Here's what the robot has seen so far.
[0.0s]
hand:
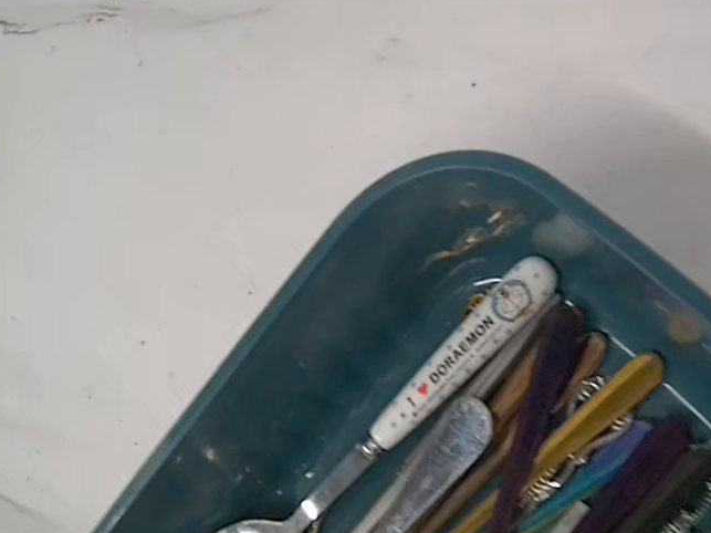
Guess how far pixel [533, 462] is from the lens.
235mm
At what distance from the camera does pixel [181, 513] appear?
253mm
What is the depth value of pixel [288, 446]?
264mm
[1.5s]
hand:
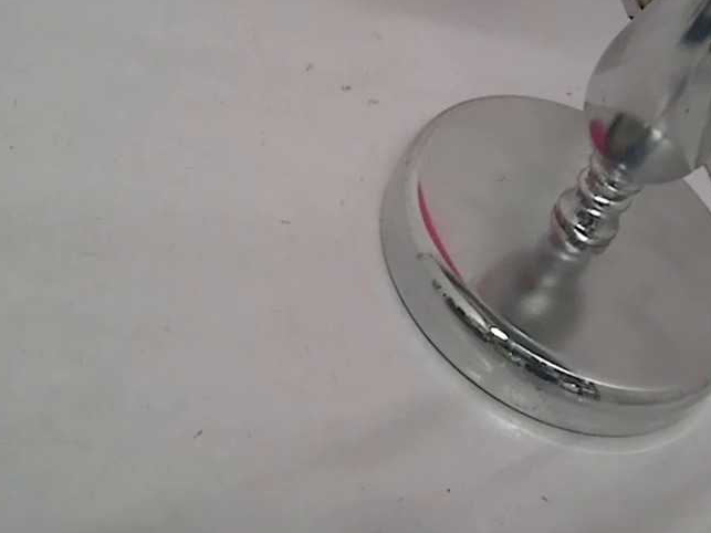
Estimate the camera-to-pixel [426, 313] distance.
257mm
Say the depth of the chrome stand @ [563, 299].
255mm
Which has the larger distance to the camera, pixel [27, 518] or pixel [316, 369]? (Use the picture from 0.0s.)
pixel [27, 518]
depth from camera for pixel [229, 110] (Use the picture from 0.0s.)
361mm
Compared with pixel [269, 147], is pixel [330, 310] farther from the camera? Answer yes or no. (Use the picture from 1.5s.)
no
